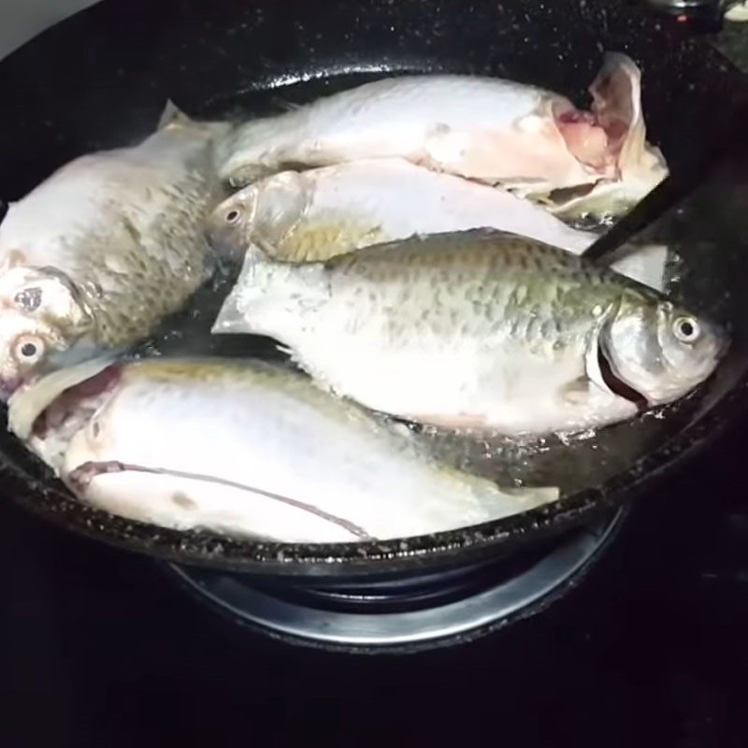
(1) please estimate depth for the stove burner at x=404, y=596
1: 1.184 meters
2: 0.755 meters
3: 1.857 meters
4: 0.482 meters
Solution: 2
